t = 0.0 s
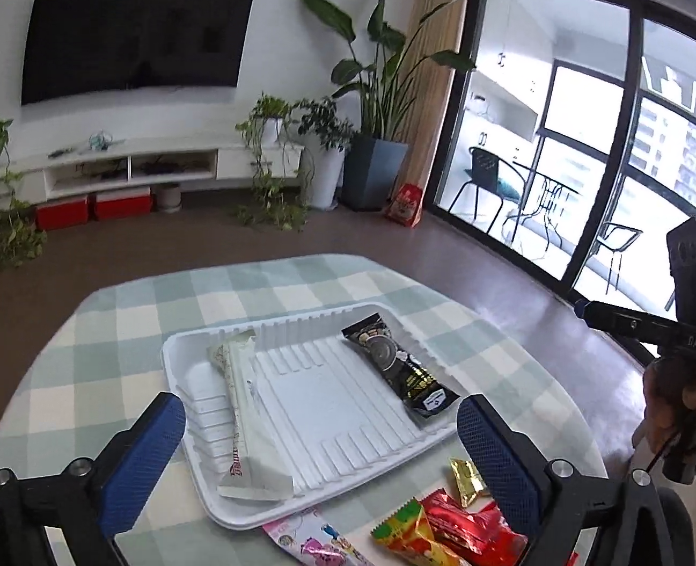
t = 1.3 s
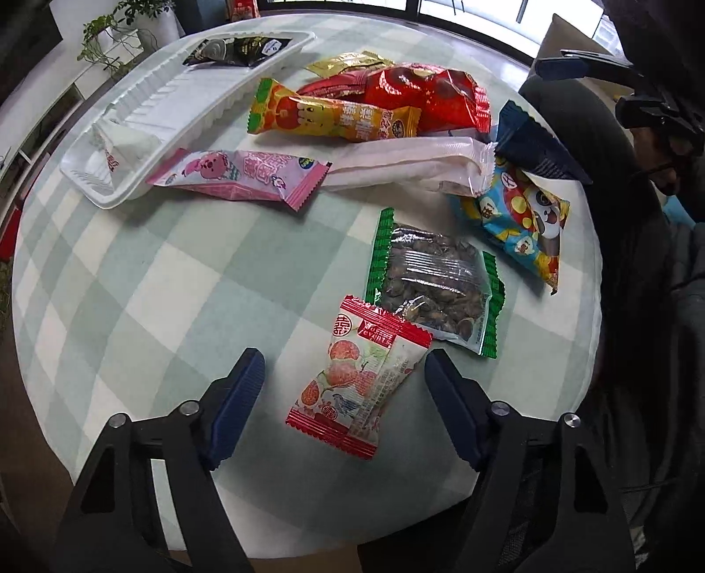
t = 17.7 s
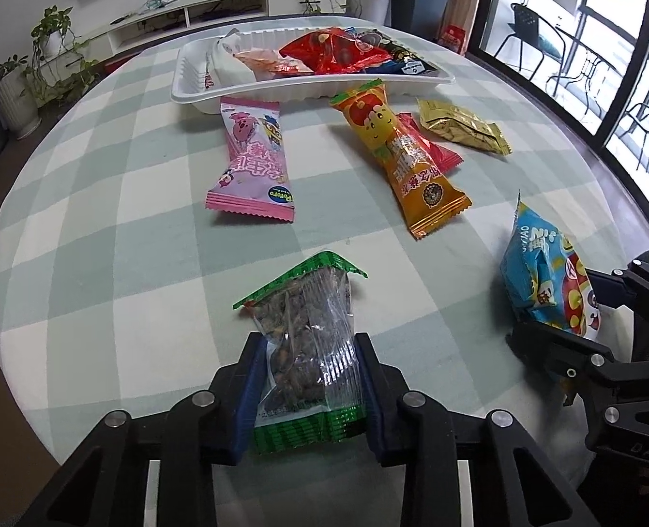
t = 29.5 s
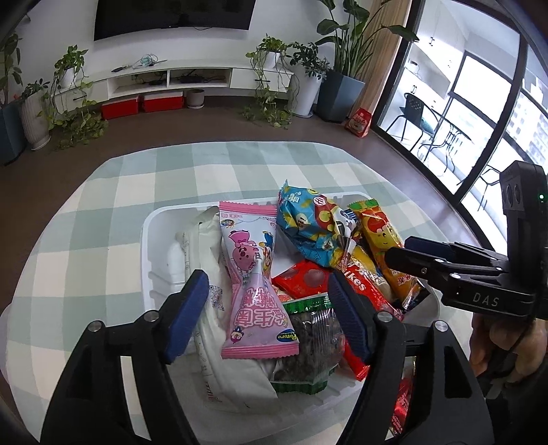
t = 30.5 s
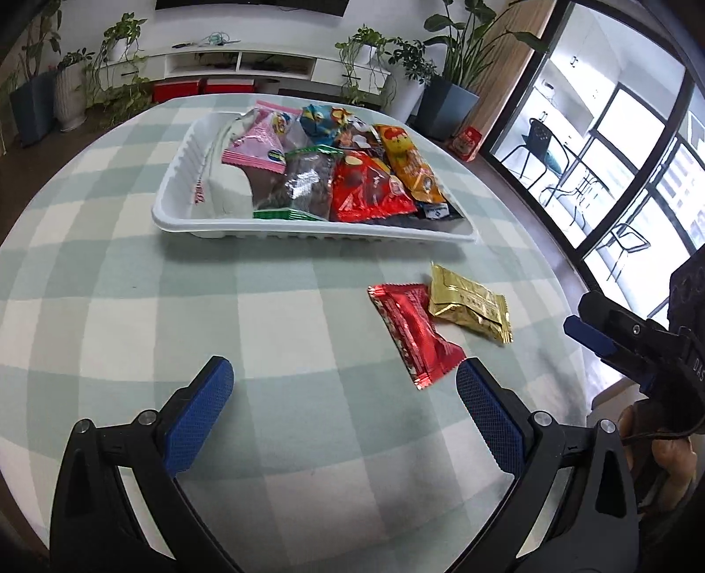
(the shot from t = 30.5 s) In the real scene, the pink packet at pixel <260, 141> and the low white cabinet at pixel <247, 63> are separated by 190cm, point to point.
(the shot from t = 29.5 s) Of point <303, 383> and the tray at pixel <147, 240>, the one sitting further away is the tray at pixel <147, 240>.
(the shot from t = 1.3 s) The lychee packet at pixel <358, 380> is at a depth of 12cm.
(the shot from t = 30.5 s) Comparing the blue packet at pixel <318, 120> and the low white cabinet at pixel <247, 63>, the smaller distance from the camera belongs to the blue packet.
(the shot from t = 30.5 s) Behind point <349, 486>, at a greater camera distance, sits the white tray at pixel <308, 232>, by 6cm.
